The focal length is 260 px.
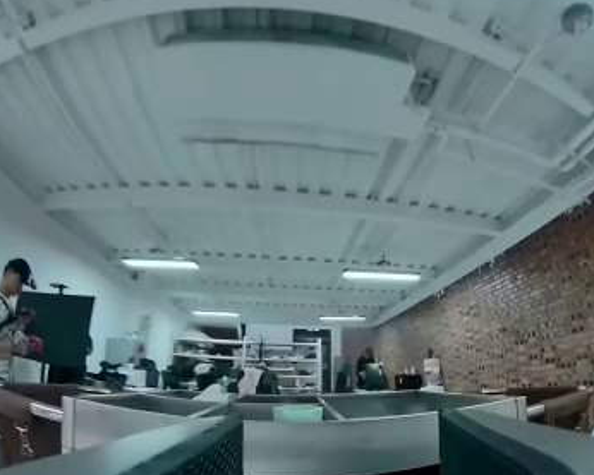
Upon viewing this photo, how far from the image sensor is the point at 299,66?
133.7cm

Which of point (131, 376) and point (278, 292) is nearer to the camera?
point (131, 376)

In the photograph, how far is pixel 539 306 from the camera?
1.948m

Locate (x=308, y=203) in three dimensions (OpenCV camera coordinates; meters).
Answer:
(0.115, -0.373, 2.834)

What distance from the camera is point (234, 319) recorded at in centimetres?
505.5

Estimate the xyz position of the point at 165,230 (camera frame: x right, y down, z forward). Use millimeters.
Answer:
(-1945, -142, 3797)

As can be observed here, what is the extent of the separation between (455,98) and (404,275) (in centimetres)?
269.2

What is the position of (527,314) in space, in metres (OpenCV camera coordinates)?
(2.574, 0.785, 2.091)

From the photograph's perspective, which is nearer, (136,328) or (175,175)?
(175,175)

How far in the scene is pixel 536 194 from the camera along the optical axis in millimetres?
2286

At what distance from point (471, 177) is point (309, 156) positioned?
167.0cm

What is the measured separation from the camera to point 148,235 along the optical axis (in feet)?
12.861

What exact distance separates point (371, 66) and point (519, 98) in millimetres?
1277

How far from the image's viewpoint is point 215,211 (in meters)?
3.325

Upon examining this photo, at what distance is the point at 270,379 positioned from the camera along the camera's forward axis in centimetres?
316.7

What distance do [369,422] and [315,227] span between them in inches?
129.17

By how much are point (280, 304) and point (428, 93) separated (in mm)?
4414

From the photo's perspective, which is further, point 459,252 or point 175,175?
point 459,252

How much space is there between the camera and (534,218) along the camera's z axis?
2.216 meters

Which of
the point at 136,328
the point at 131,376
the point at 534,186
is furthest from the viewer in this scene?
the point at 136,328

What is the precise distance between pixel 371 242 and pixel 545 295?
2.447 m

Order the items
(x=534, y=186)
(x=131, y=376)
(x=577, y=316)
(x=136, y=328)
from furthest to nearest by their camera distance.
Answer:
(x=136, y=328)
(x=131, y=376)
(x=534, y=186)
(x=577, y=316)

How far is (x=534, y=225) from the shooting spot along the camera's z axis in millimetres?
2198
